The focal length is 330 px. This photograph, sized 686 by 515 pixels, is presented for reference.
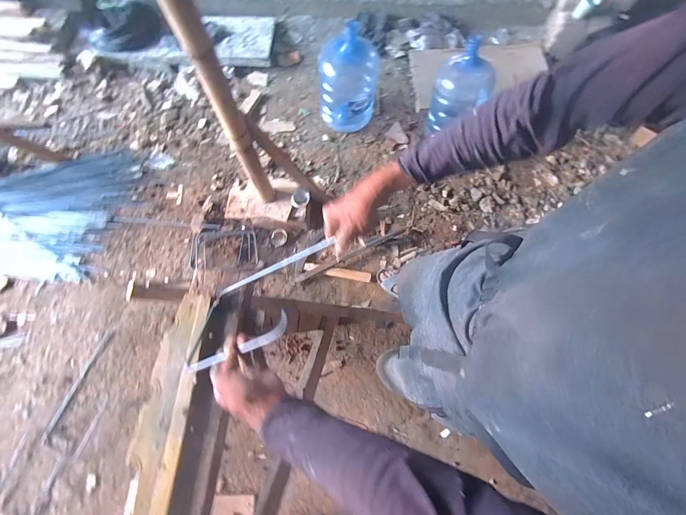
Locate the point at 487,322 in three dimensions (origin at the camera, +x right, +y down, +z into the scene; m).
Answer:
(0.154, 0.069, 0.351)

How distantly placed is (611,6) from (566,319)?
8.512 feet

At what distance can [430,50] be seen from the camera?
2069mm

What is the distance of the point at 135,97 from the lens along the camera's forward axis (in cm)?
202.4

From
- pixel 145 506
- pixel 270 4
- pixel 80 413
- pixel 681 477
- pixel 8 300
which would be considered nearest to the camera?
pixel 681 477

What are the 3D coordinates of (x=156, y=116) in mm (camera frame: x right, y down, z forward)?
(-1105, -838, 1955)

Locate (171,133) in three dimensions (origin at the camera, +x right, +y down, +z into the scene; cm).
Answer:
(-98.0, -71.0, 188.9)

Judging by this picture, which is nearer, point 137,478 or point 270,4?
point 137,478

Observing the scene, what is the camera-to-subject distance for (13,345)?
1429 mm

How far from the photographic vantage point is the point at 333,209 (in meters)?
0.50

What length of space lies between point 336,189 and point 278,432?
4.761ft

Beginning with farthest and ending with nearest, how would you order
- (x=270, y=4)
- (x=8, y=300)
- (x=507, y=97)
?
(x=270, y=4), (x=8, y=300), (x=507, y=97)

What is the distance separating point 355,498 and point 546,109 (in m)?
0.46

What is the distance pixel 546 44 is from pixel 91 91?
2.86m

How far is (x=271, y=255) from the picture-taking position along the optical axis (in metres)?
1.58

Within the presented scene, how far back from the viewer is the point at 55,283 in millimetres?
1532

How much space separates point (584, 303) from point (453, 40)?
7.932 ft

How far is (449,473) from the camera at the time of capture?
326 millimetres

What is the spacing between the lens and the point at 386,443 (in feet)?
1.22

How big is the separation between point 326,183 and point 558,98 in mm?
1434

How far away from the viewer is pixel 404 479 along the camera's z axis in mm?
315

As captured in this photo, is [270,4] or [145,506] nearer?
[145,506]

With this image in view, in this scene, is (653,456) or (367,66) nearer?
(653,456)
